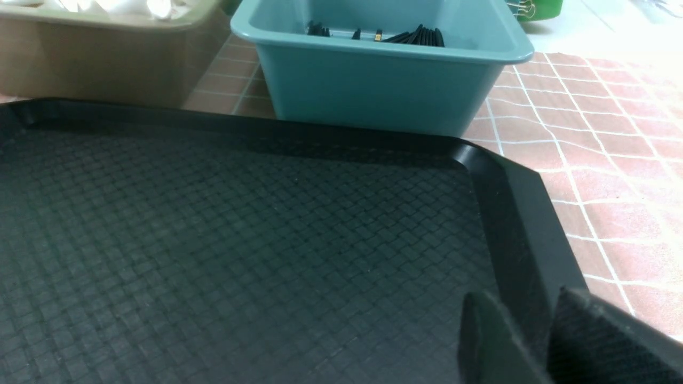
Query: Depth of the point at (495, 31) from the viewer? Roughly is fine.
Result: 41 cm, roughly.
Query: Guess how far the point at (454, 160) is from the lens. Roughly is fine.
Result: It's roughly 39 cm from the lens.
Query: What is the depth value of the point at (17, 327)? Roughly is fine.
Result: 24 cm, roughly.
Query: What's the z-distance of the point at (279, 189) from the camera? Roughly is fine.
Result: It's 34 cm away.
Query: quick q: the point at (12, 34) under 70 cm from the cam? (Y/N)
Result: Y
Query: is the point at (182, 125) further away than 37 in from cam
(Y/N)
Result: N
